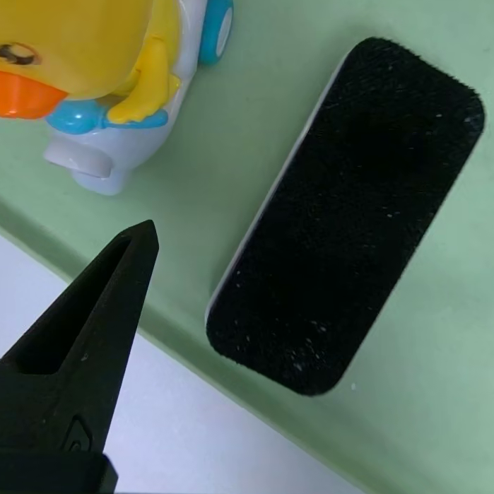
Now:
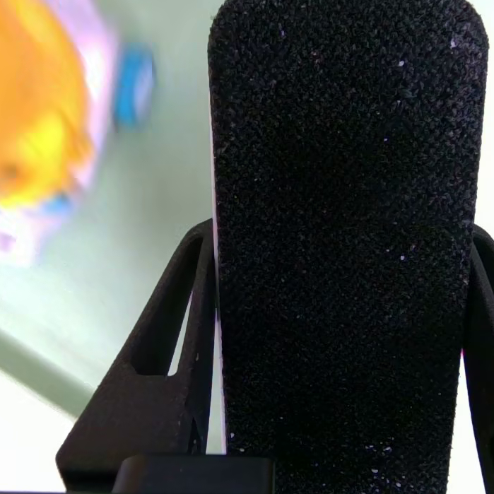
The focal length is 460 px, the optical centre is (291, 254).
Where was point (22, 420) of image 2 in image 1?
hidden
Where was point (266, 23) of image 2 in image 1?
moved
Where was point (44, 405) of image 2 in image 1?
hidden
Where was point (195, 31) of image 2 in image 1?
out of view
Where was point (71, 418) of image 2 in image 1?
[149, 343]
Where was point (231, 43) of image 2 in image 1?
moved
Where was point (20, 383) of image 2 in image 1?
hidden
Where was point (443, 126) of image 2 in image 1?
moved
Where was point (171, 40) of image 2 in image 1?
out of view
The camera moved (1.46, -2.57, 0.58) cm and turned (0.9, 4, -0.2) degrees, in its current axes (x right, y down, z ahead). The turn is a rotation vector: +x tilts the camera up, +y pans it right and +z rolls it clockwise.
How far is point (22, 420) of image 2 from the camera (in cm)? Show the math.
Same point in image 1: hidden, so can't triangulate
Depth ≈ 18.5 cm
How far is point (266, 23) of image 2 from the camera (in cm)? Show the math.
Same point in image 1: it moved, so can't triangulate
Depth ≈ 8.3 cm
